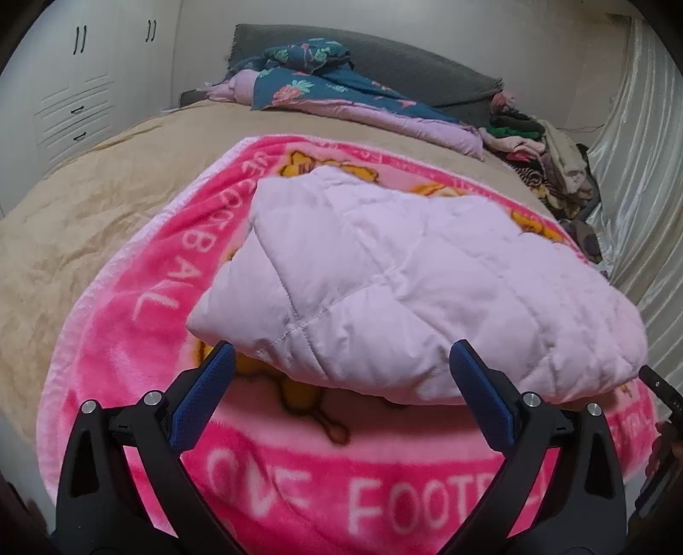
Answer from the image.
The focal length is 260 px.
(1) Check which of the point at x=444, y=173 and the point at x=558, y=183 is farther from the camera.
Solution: the point at x=558, y=183
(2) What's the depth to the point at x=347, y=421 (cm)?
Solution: approximately 18.4 cm
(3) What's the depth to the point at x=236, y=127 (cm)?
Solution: approximately 79.0 cm
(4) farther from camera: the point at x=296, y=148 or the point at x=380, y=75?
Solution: the point at x=380, y=75
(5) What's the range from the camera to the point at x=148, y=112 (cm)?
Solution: approximately 159.5 cm
